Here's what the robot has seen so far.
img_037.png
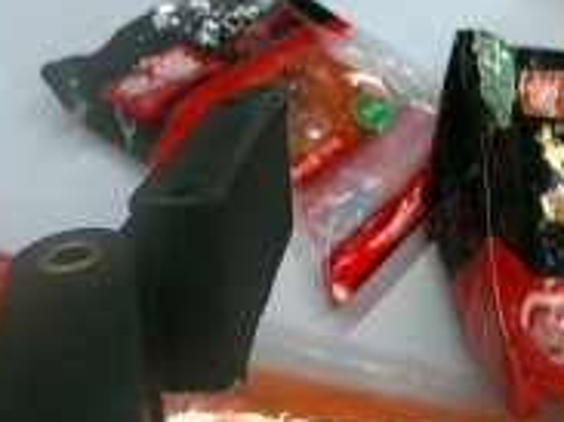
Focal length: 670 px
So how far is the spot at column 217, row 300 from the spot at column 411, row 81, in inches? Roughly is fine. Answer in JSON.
{"estimate_in": 9}
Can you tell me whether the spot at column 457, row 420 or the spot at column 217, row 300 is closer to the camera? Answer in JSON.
{"estimate": "spot at column 217, row 300"}
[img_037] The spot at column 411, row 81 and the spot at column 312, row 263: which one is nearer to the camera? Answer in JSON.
{"estimate": "spot at column 312, row 263"}
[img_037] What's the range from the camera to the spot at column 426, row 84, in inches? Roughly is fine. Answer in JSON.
{"estimate_in": 11}
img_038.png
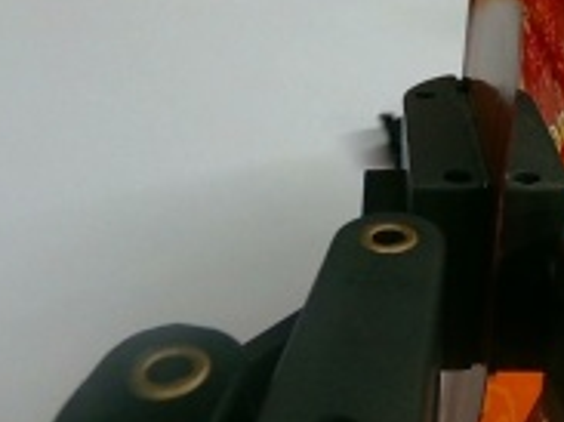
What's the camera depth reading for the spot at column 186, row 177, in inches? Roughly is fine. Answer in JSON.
{"estimate_in": 12}
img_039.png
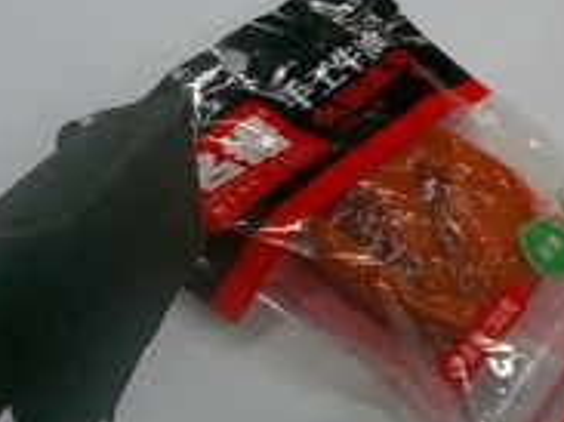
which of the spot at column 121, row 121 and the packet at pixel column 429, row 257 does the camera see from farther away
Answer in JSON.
{"estimate": "packet at pixel column 429, row 257"}
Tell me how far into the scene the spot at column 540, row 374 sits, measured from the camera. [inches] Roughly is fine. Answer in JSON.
{"estimate_in": 6}
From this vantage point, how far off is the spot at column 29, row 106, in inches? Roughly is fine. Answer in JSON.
{"estimate_in": 8}
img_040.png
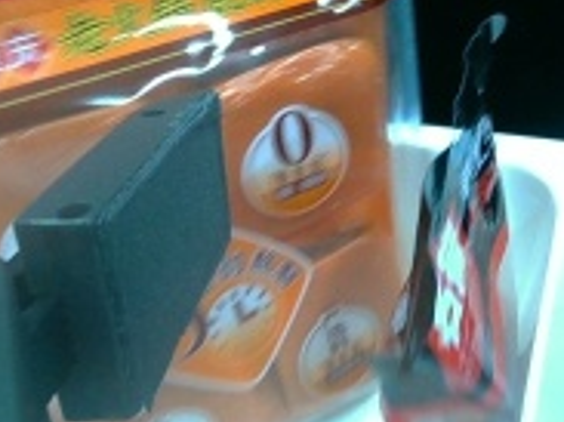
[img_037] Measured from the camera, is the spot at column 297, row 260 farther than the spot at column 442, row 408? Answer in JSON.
{"estimate": true}
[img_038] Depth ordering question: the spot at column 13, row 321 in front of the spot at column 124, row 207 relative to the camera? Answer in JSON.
{"estimate": true}
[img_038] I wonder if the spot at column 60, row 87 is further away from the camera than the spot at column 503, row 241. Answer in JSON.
{"estimate": true}
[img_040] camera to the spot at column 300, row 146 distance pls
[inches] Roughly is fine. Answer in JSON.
{"estimate_in": 8}
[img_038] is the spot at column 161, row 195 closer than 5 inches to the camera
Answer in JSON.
{"estimate": false}
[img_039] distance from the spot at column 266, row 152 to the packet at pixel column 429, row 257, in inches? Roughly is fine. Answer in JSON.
{"estimate_in": 2}
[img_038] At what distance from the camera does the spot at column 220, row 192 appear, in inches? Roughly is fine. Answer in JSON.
{"estimate_in": 12}
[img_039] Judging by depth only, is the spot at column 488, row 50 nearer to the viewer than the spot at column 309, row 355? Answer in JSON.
{"estimate": false}
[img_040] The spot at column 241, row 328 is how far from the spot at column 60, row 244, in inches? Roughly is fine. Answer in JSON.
{"estimate_in": 6}
